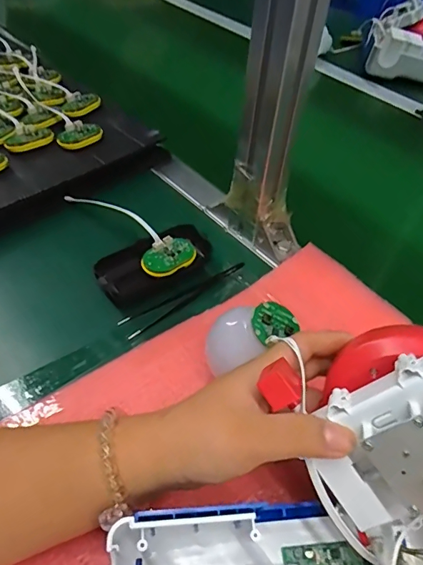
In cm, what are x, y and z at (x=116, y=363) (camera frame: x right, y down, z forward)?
(-7.6, 6.5, 34.4)

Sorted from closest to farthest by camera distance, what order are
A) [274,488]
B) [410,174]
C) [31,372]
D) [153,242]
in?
1. [274,488]
2. [31,372]
3. [153,242]
4. [410,174]

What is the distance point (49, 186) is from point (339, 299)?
323 mm

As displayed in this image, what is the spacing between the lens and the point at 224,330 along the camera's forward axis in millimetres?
290

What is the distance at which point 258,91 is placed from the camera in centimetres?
35.9

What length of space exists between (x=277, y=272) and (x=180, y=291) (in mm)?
96

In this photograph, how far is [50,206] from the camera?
1.529 feet

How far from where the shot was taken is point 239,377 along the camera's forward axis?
0.802 ft

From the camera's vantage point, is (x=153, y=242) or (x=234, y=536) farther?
(x=153, y=242)

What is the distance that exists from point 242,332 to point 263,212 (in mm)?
181

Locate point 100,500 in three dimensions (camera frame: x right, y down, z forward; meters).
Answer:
(-0.059, 0.116, 0.230)

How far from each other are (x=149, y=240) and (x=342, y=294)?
197 mm

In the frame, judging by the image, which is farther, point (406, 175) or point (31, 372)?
point (406, 175)

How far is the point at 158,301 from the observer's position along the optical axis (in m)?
0.39

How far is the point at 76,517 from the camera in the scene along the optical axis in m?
0.23

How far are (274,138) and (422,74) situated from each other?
0.54 m

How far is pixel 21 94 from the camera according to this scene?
1.807 ft

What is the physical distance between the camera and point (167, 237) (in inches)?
16.58

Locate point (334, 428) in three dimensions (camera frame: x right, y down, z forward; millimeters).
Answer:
(59, 69, 205)

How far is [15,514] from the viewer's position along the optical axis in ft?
0.71

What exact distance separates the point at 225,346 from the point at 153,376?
3.34 inches

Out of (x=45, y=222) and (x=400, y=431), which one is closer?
(x=400, y=431)

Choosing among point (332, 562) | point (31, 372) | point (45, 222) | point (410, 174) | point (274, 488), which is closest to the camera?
point (332, 562)
